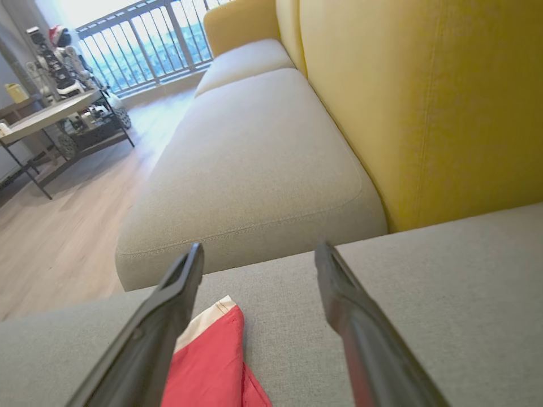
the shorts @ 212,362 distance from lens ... 11 in.
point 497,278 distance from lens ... 12 in.
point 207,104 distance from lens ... 45 in.
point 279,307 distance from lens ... 13 in.
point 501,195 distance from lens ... 16 in.
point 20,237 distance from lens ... 56 in.
